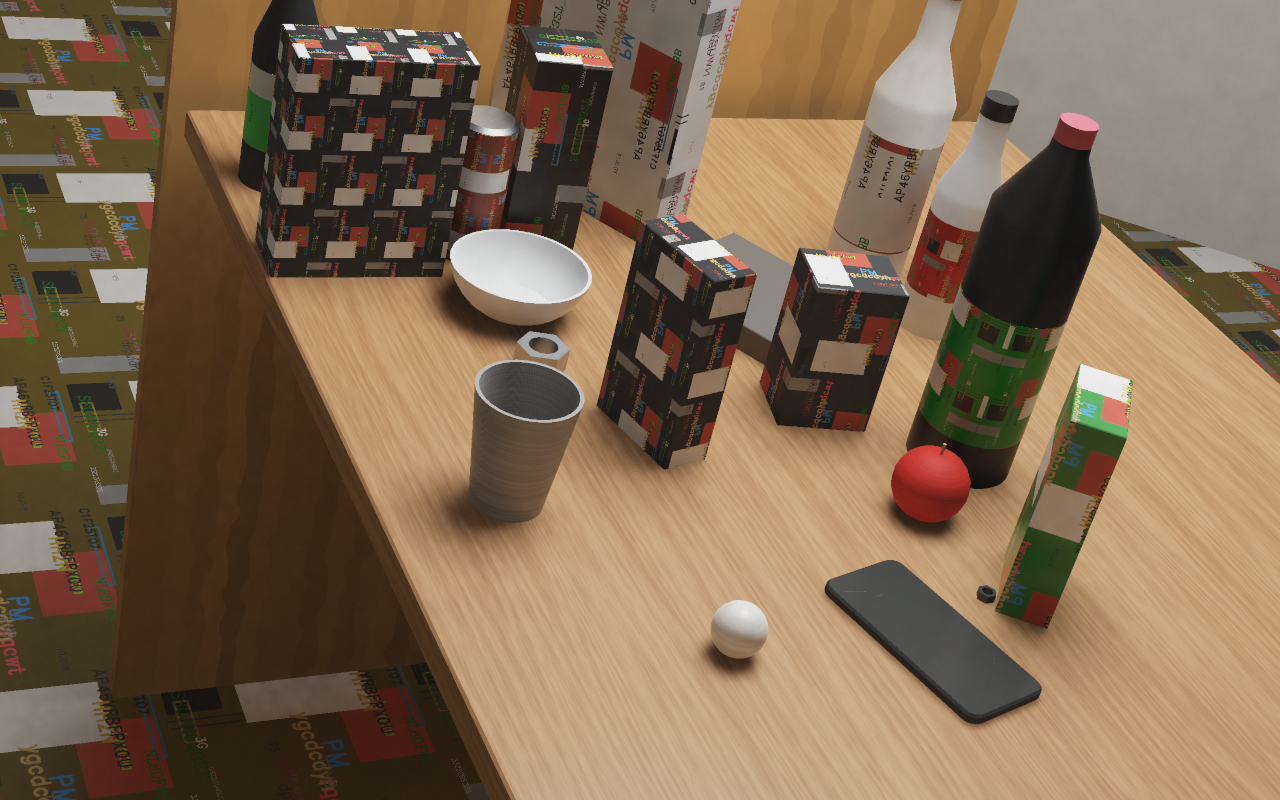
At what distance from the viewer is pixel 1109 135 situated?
3981 millimetres

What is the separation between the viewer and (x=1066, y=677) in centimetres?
141.8

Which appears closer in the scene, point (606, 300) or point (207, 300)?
point (606, 300)

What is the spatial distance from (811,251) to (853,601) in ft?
1.04

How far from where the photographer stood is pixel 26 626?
7.767ft

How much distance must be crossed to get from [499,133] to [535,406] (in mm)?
318

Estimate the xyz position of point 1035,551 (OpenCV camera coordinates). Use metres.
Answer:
(0.288, 0.110, 1.433)

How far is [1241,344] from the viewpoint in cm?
370.0

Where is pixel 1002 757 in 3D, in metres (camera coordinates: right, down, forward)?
(0.245, 0.241, 1.329)

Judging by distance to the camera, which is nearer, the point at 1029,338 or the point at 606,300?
the point at 1029,338

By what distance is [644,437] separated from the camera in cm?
154.2

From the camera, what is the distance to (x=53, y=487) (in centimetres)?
259.8

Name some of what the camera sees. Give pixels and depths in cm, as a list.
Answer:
- bowl (519, 275): 171.5 cm

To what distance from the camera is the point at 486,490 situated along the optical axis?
1.42 m

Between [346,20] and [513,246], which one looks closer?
[513,246]

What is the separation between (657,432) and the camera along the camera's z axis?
152.7cm

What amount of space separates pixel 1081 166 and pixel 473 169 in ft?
1.69

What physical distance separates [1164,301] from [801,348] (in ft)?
1.83
